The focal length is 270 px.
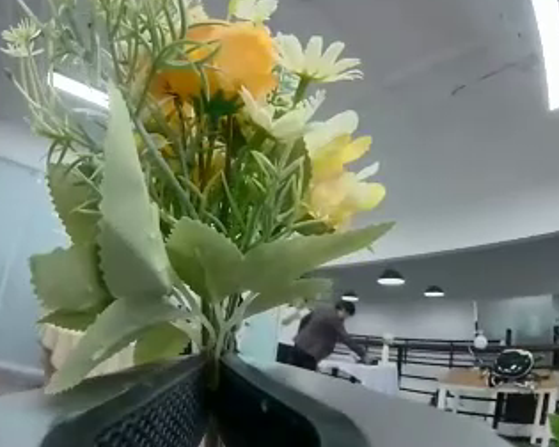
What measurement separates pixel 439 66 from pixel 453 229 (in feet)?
5.869

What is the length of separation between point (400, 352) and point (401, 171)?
2.366m

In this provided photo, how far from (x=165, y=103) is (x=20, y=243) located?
3.345 m

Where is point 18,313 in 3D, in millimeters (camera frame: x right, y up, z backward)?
(-2657, -968, -1887)

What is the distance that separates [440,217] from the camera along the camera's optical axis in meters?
3.221

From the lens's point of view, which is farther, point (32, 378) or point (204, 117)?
point (32, 378)

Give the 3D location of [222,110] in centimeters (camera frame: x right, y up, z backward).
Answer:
(-2.3, 4.8, -10.8)

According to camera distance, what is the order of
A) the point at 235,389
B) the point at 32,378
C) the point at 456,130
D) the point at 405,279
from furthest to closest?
the point at 405,279 → the point at 456,130 → the point at 32,378 → the point at 235,389

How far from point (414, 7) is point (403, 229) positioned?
253.2 centimetres

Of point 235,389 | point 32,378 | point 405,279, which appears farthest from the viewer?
point 405,279

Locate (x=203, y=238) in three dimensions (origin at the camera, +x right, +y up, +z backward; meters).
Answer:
(-0.028, -0.006, -0.097)

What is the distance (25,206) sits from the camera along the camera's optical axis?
2.156 metres

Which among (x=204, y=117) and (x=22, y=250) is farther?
(x=22, y=250)

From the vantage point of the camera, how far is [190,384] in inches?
3.29

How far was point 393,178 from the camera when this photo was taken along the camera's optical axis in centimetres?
385.2

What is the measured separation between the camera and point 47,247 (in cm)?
226.1

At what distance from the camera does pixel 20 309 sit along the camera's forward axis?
191.0 centimetres

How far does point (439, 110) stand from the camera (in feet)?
9.871

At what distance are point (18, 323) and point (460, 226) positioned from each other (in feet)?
16.478

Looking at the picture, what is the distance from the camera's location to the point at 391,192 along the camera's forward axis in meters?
3.876

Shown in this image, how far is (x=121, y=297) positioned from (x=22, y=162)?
12.005 feet

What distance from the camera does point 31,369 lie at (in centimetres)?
182.7

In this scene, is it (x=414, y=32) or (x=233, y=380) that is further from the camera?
(x=414, y=32)
